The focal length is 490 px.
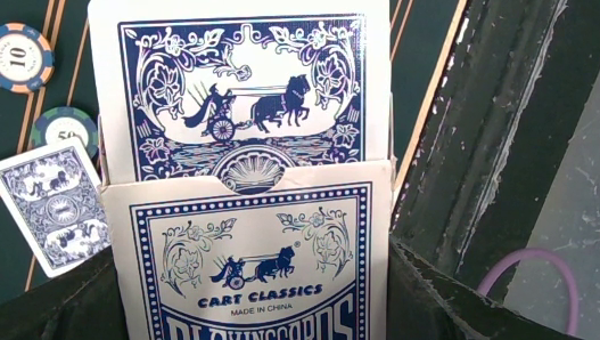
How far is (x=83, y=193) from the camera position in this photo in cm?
31.8

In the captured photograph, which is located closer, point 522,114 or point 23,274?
point 23,274

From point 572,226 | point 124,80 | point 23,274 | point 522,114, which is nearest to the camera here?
point 124,80

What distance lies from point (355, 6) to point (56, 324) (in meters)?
0.083

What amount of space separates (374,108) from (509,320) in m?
0.050

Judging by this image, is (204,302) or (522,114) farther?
(522,114)

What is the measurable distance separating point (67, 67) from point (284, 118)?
0.253 m

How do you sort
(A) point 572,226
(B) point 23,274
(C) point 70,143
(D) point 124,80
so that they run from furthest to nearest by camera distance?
(A) point 572,226 → (B) point 23,274 → (C) point 70,143 → (D) point 124,80

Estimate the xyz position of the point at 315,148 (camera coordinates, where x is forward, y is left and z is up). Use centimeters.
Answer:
(10.9, -0.3, 0.5)

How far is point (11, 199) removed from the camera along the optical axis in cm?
31.4

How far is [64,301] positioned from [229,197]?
3.8cm

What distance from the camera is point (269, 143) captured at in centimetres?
10.7

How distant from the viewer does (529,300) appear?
0.395m

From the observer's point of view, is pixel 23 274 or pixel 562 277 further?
pixel 562 277

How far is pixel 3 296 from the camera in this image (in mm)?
335

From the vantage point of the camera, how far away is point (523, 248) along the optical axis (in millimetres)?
383

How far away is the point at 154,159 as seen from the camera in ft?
0.341

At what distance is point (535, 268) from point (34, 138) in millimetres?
377

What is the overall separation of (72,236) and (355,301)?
26.6 centimetres

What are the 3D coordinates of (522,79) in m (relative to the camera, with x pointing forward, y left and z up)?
(0.353, -0.160, 0.065)

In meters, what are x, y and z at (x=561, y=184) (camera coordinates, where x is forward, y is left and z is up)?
(0.375, -0.200, -0.011)

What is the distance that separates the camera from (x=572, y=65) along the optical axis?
0.354m

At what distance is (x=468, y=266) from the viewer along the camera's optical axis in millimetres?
380
